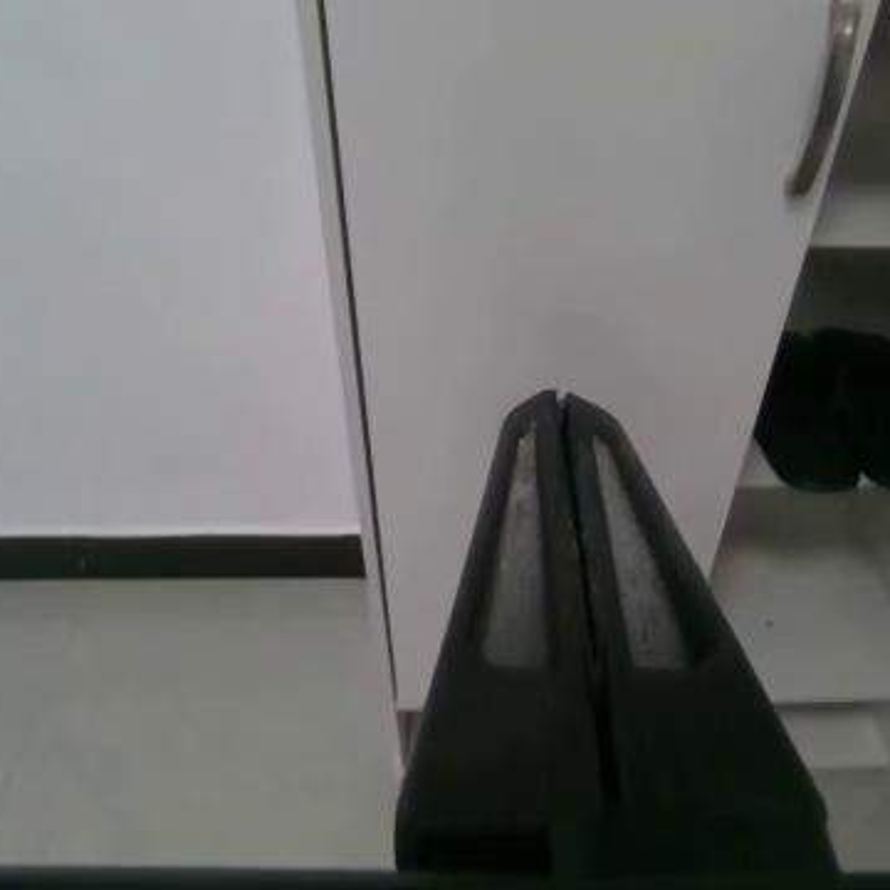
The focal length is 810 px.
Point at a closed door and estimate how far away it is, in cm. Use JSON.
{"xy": [547, 199], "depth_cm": 39.3}
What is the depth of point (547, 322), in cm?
44.0
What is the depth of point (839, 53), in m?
0.351
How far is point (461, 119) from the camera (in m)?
0.365
